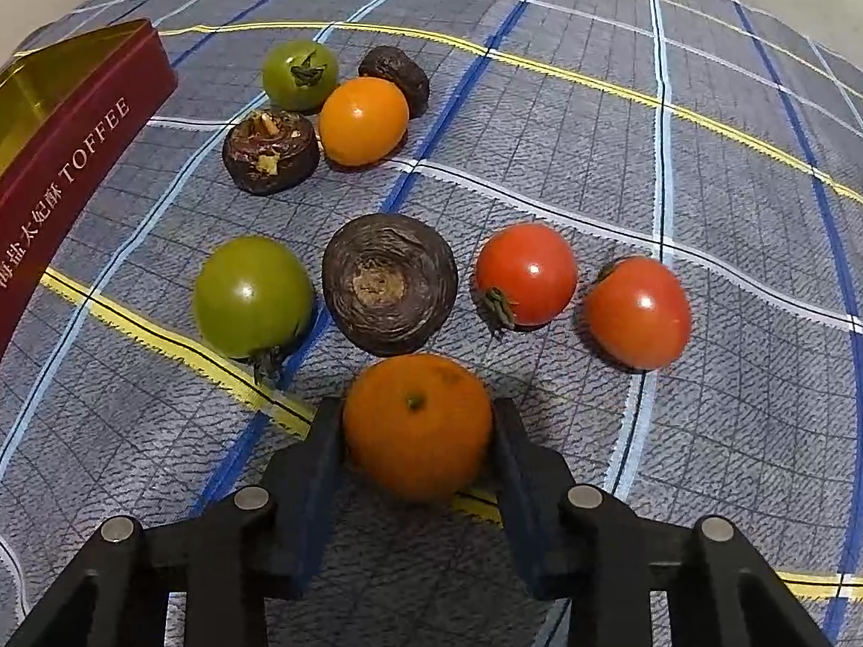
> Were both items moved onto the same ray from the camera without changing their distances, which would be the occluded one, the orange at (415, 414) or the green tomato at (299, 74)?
the green tomato
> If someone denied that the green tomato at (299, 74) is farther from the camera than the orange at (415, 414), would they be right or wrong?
wrong
